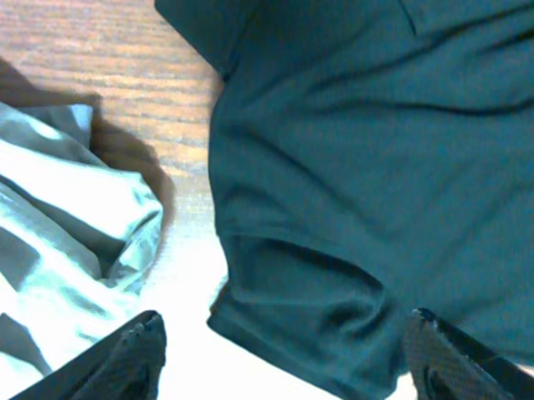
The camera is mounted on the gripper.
How much more must the gripper move forward for its fingers to be level with the black T-shirt at (x=425, y=138)? Answer: 20.4 cm
Horizontal alignment with the black T-shirt at (x=425, y=138) requires moving which way, left or right? Answer: right
